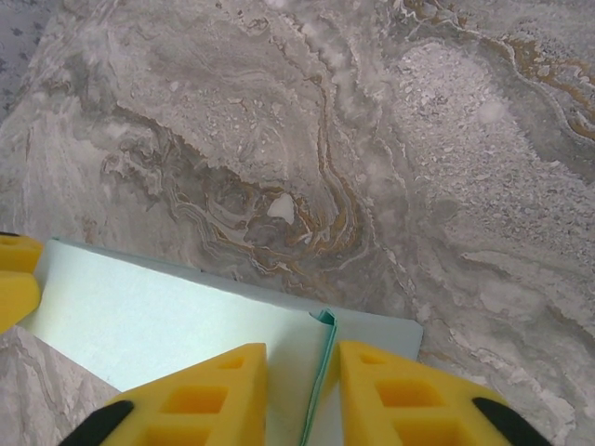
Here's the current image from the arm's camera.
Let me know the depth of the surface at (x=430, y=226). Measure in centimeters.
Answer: Approximately 18.3 cm.
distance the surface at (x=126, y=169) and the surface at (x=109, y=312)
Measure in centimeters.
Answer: Approximately 23.5 cm.
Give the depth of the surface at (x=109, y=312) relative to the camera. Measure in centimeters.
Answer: Approximately 13.0 cm.
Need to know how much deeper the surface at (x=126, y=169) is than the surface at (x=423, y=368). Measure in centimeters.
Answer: Approximately 25.6 cm.
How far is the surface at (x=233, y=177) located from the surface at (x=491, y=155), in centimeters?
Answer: Approximately 16.4 cm.
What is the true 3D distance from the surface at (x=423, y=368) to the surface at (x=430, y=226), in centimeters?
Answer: Approximately 11.9 cm.
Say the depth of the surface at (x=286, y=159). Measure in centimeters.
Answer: Approximately 24.1 cm.
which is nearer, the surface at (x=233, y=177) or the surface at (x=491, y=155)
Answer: The surface at (x=491, y=155).
